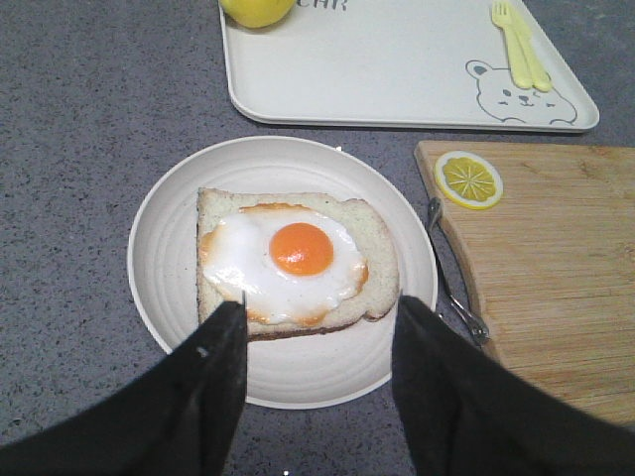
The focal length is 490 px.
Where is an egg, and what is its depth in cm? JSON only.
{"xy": [294, 260], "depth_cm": 31.0}
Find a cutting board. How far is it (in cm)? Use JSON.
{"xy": [546, 258], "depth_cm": 37.2}
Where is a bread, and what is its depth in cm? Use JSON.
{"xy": [371, 304], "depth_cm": 31.6}
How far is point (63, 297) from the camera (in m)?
0.293
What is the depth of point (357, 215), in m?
0.350
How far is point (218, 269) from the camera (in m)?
0.297
